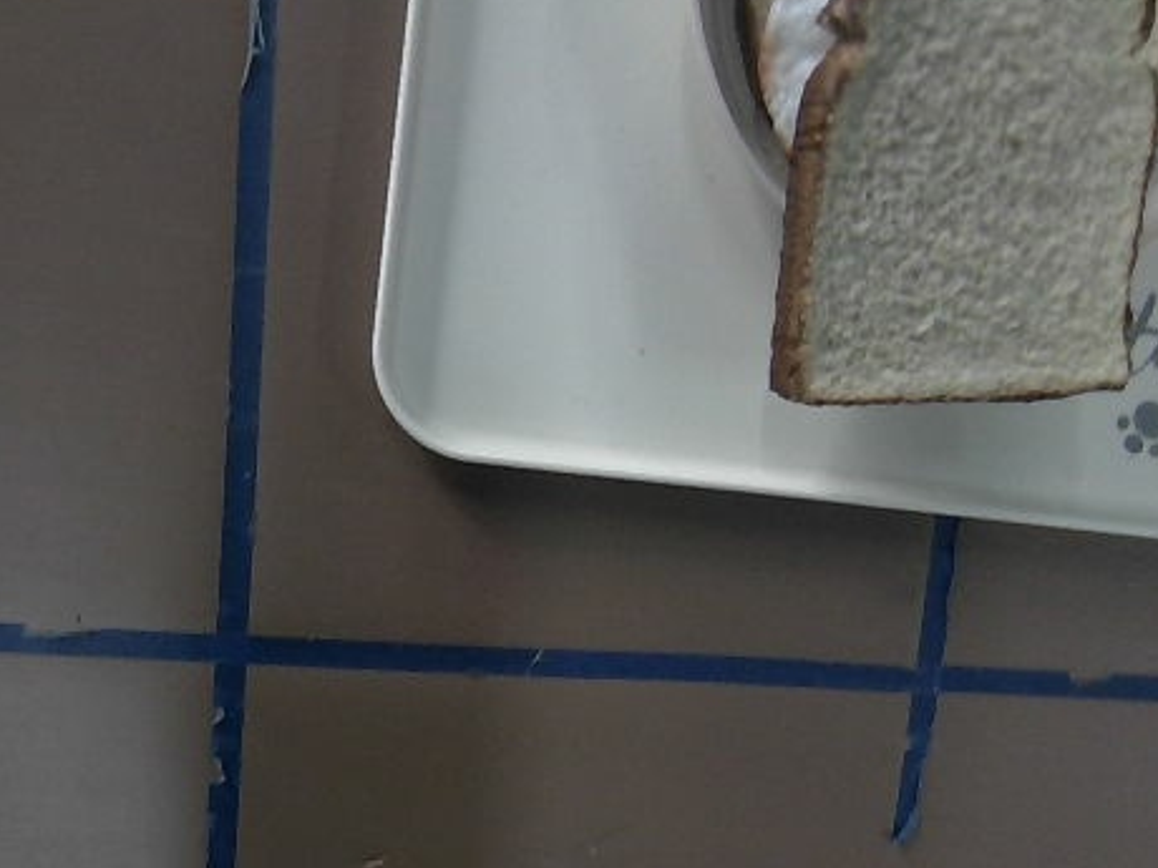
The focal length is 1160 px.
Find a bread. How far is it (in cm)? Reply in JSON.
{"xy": [980, 122], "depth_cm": 27.3}
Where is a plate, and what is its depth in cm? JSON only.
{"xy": [582, 232], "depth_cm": 37.8}
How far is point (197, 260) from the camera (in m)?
0.370
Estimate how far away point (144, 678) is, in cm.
39.2
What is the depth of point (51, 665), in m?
0.388
